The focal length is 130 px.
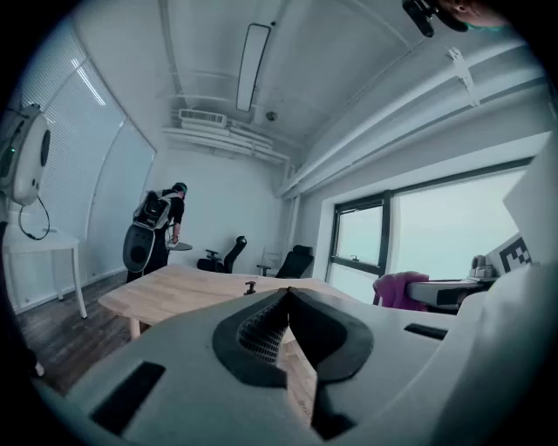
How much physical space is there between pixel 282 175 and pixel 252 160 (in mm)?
781

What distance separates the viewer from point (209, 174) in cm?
242.6

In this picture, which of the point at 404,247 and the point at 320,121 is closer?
the point at 404,247

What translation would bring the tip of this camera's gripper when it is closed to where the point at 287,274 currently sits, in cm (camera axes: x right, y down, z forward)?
(4.3, 73.9, 183.3)

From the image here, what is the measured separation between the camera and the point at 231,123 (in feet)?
6.92

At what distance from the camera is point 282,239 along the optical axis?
285.2cm

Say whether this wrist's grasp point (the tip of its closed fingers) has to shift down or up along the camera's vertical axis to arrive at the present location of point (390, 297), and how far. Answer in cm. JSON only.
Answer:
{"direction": "down", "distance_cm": 5.7}

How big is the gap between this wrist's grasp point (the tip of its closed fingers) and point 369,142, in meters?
1.32

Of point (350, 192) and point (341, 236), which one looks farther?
point (341, 236)

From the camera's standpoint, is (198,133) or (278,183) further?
(278,183)

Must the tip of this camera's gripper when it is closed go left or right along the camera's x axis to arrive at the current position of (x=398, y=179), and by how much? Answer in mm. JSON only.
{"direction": "right", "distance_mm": 1080}

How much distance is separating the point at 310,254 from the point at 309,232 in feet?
1.31

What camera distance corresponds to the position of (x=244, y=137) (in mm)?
2216

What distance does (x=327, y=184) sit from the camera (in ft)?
6.41

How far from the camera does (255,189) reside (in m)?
2.75

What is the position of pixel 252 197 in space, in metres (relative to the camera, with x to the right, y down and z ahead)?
(-0.666, -0.550, 2.716)

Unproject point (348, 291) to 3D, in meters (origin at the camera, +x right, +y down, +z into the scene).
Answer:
(0.866, 0.921, 1.562)

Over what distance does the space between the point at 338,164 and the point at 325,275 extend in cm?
160.4

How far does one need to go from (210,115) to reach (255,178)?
1494mm

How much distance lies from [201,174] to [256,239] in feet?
5.84

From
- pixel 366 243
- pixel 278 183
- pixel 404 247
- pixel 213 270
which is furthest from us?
pixel 278 183

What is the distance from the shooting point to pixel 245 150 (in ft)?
7.83

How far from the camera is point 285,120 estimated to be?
7.142 feet

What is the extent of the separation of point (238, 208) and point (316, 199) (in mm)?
1530

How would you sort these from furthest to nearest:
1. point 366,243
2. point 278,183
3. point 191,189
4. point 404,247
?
point 278,183 → point 191,189 → point 366,243 → point 404,247

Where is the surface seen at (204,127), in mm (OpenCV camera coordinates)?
(-1438, -1737, 1865)

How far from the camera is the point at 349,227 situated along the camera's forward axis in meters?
1.82
